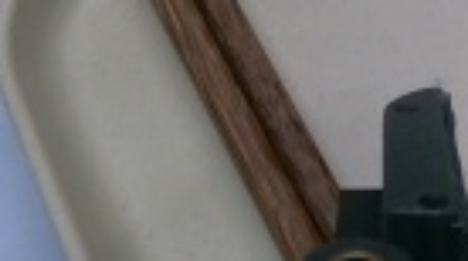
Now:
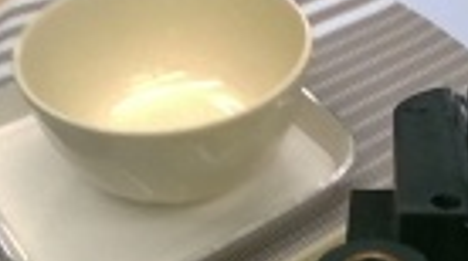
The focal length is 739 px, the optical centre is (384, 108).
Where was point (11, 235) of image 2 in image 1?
out of view
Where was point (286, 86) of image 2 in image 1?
out of view
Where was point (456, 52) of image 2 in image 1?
out of view
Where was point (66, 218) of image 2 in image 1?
out of view
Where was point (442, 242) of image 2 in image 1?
on the gripper
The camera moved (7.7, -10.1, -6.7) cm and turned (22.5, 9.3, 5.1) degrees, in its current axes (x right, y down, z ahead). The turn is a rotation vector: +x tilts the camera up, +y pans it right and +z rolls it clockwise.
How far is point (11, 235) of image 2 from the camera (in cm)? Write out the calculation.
In image 1: out of view, so can't triangulate
Estimated depth ≈ 30.3 cm
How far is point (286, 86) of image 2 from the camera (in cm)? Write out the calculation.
In image 1: out of view, so can't triangulate
Estimated depth ≈ 28.7 cm
